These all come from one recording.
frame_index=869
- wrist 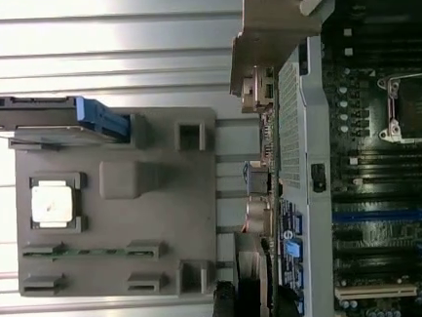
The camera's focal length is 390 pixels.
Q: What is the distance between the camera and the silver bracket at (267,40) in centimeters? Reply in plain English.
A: It's about 12.3 cm away.
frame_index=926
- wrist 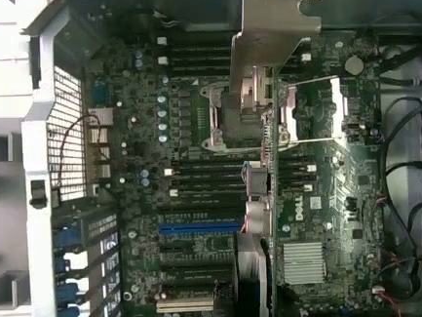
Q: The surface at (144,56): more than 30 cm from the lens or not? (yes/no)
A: Yes.
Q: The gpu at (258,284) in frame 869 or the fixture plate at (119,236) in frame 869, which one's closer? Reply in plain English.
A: The gpu, by the look of it.
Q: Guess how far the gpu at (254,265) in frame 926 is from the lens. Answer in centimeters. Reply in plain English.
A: Approximately 13.4 cm.
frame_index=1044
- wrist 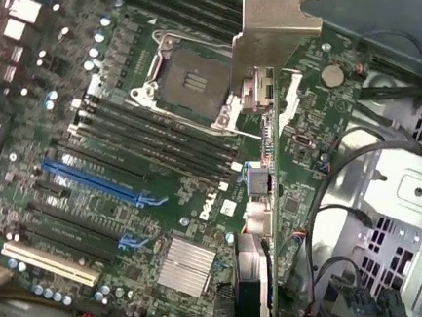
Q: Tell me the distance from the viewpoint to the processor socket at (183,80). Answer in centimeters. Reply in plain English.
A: 35.2 cm, roughly.
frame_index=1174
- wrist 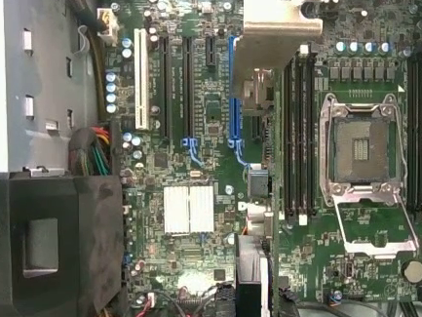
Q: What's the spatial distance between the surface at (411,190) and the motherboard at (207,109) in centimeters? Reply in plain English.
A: roughly 20.2 cm
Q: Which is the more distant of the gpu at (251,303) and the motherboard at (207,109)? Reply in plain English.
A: I'd go with the motherboard.
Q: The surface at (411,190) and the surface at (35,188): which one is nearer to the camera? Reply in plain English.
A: The surface at (35,188), by the look of it.
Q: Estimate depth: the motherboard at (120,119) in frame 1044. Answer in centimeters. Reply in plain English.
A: The camera is 35.3 cm from the motherboard at (120,119) in frame 1044.
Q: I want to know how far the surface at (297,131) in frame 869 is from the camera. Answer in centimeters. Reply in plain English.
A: That's 28.9 cm.
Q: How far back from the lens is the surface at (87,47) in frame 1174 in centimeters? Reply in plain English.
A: It's roughly 31.3 cm from the lens.
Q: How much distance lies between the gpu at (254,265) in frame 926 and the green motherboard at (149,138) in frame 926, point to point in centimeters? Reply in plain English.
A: ~29.7 cm
